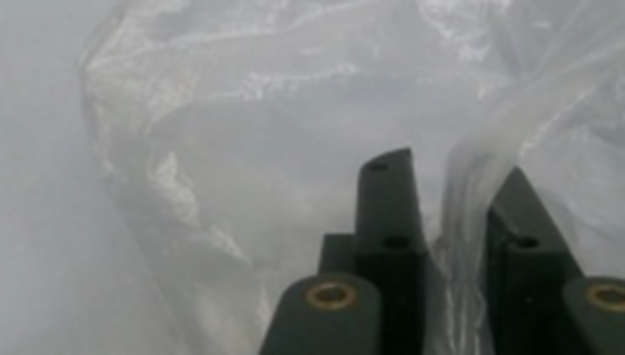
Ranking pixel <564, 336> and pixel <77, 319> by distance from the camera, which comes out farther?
pixel <77, 319>
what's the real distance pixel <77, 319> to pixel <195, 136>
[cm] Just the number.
3.9
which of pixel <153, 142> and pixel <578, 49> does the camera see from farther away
pixel <578, 49>
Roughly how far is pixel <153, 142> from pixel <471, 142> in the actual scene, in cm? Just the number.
6.3
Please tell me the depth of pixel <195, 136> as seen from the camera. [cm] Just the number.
12.2
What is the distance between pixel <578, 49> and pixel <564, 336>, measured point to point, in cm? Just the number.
9.8
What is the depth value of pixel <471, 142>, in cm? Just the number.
12.8
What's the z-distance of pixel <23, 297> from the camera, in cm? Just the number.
10.9
